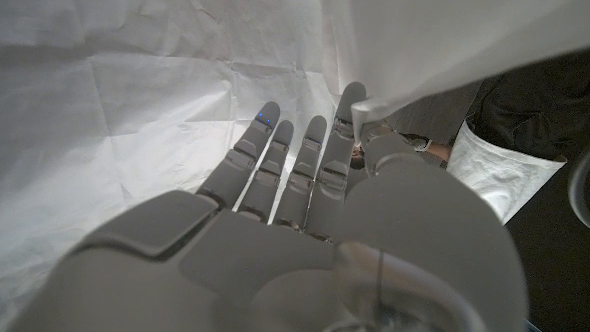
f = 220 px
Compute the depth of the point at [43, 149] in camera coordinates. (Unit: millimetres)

The depth is 359 millimetres.

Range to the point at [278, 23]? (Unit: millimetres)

593 millimetres or so.

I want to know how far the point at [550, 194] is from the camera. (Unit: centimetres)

Estimated at 121.6 centimetres.

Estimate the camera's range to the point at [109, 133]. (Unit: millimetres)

The camera is 401 millimetres from the point at [109, 133].

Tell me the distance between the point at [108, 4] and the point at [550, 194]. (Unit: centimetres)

Somewhere around 196.7 centimetres.

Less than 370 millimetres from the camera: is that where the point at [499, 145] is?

No.

